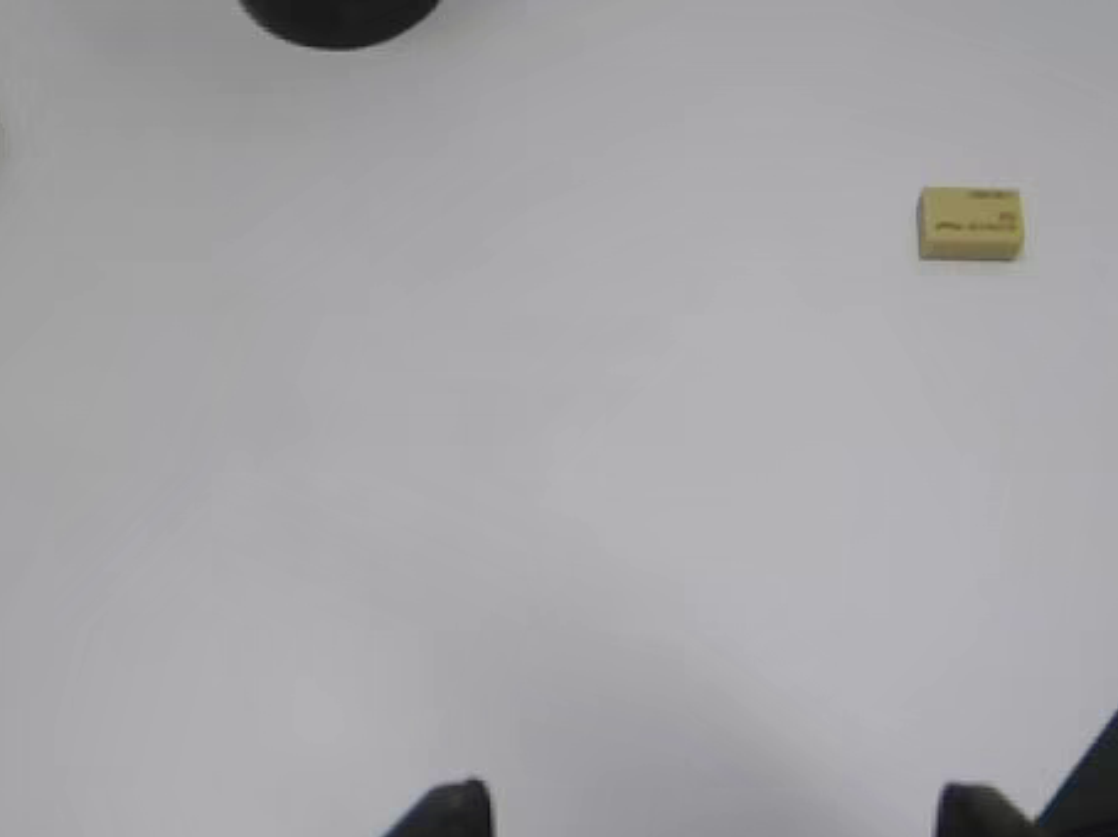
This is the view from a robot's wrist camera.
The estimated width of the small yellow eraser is 0.033 m.
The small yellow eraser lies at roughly 0.384 m from the camera.
